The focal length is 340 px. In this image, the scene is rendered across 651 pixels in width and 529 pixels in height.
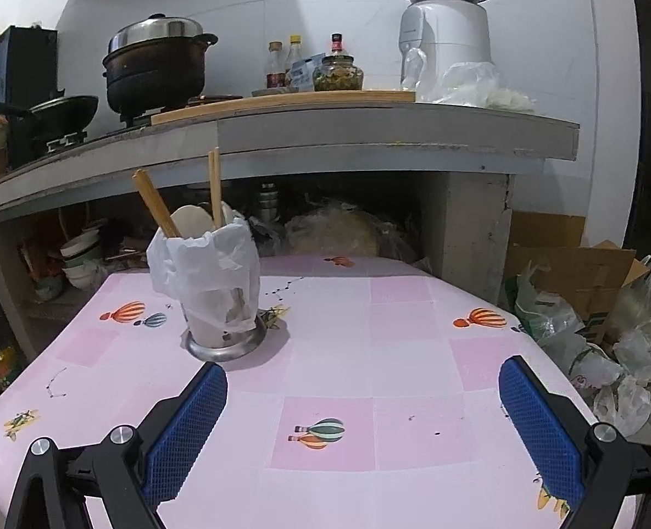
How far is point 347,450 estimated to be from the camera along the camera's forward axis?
28.3 centimetres

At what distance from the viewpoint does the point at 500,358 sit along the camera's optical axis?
0.374m

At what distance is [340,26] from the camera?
0.864 m

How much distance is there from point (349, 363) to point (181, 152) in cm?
42.4

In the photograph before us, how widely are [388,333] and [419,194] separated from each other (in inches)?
18.35

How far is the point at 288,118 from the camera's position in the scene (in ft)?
1.569

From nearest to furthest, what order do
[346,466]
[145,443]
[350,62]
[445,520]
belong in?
[145,443] → [445,520] → [346,466] → [350,62]

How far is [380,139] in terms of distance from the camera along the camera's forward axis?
480 millimetres

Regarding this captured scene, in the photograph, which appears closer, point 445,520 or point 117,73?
point 445,520

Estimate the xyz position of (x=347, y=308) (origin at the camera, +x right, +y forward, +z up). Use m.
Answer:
(0.033, 0.513, -0.068)

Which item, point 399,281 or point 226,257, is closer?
point 226,257

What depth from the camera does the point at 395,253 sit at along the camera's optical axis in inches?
30.29

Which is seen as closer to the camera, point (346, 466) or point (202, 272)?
point (346, 466)

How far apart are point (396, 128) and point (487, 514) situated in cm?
49.5

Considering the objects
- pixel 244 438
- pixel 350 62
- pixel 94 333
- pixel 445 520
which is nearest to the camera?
pixel 445 520

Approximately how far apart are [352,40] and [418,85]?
49.1 centimetres

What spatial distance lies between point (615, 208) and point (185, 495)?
62.79 inches

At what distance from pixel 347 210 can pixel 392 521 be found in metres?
0.603

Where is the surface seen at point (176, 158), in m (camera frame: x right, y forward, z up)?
(-0.255, 0.512, 0.177)

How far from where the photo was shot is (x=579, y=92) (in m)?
0.847

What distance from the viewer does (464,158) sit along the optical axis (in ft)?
1.688

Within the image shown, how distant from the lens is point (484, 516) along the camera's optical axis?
194mm

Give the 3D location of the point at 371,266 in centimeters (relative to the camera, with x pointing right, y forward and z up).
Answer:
(8.7, 63.8, -0.4)
